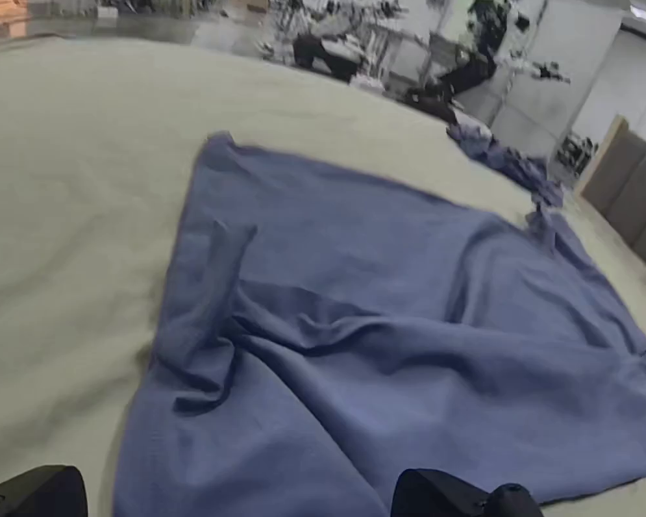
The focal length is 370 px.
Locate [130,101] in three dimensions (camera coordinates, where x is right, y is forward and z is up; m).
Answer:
(-0.219, 0.380, 0.198)

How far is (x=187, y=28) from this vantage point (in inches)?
169.14

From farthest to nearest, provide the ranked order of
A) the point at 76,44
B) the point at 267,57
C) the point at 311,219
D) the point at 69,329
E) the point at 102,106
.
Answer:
1. the point at 267,57
2. the point at 76,44
3. the point at 102,106
4. the point at 311,219
5. the point at 69,329

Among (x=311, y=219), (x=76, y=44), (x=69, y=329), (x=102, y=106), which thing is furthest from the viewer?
(x=76, y=44)

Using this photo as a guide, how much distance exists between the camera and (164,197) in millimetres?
241

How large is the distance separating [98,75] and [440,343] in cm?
56.6

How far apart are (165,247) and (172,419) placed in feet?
0.363

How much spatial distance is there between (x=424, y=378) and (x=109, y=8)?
6.264 metres

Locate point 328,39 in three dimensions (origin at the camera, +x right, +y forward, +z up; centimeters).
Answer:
(16.0, 360.5, 235.8)

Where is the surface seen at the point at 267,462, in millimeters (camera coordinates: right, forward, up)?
(-19, 124, -77)

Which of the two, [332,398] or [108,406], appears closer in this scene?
[108,406]

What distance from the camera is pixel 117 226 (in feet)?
0.658

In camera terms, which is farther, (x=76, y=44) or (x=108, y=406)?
(x=76, y=44)

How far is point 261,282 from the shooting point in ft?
0.667

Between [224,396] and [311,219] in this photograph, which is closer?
[224,396]

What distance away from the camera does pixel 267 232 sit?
0.808 feet

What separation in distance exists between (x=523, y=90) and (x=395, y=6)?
5.180 ft

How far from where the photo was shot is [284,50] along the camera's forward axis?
3.970 m

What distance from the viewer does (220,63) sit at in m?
0.677

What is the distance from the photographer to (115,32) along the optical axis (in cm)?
333.1

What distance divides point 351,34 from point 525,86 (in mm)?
1976

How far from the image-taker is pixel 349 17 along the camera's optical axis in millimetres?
3414

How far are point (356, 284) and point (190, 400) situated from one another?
5.20 inches
